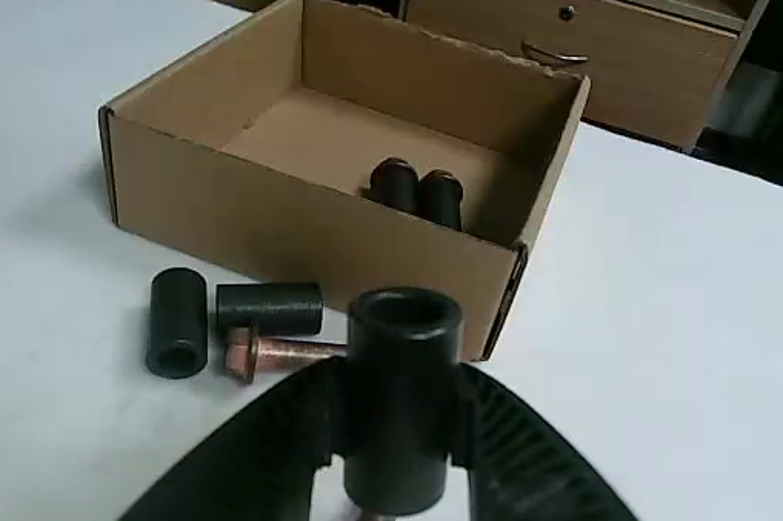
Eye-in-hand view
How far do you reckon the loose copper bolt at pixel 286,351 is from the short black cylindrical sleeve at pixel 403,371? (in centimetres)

roughly 11.5 centimetres

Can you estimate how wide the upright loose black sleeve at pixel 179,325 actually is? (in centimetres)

roughly 1.8 centimetres

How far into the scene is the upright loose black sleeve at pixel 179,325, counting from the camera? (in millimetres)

roughly 216 millimetres

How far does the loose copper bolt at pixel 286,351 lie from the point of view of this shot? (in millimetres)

roughly 227 millimetres

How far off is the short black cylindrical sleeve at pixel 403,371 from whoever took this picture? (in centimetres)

roughly 12.0 centimetres

